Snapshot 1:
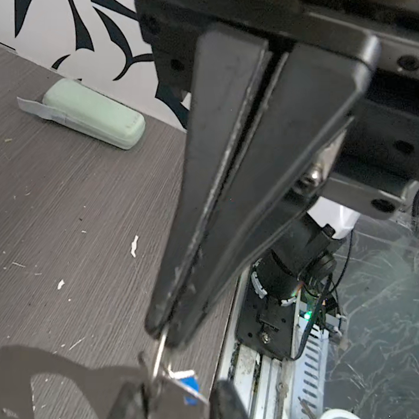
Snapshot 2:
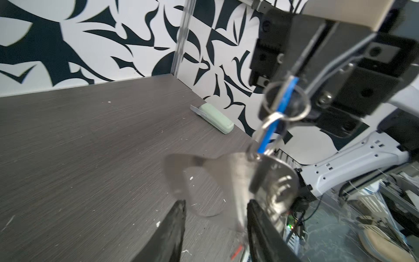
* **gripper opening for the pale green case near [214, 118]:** 7.2cm.
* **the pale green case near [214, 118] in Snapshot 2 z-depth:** 64.0cm.
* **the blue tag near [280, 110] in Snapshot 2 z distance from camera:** 6.1cm.
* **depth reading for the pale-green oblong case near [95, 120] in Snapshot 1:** 65.4cm.
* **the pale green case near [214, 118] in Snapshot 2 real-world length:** 17.7cm.
